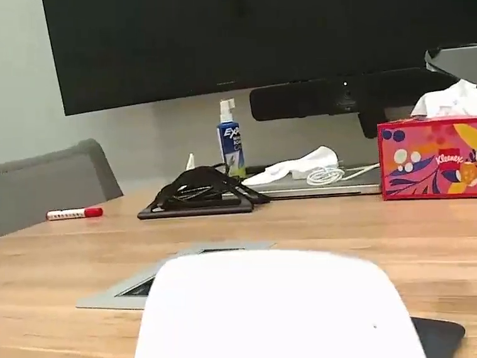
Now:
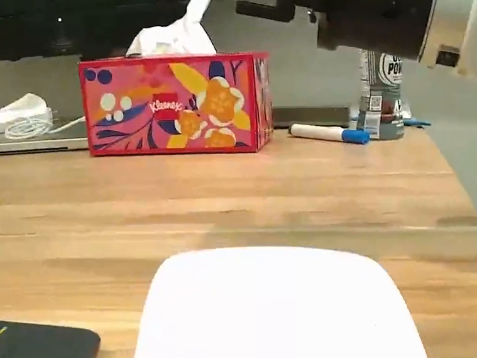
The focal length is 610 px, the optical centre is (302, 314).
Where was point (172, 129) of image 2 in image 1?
[453, 178]
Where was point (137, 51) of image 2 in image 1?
[422, 112]
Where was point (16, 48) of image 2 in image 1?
[304, 107]
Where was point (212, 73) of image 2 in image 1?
out of view
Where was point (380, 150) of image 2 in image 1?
out of view
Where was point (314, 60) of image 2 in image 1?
out of view
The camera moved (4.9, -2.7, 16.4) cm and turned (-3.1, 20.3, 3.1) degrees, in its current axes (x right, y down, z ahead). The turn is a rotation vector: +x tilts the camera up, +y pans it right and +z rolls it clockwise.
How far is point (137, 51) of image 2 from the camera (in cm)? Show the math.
Same point in image 1: (422, 112)
Lens distortion: too large to triangulate
Depth ≈ 80.1 cm
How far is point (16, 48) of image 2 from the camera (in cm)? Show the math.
Same point in image 1: (304, 107)
Lens distortion: too large to triangulate
Depth ≈ 106.7 cm
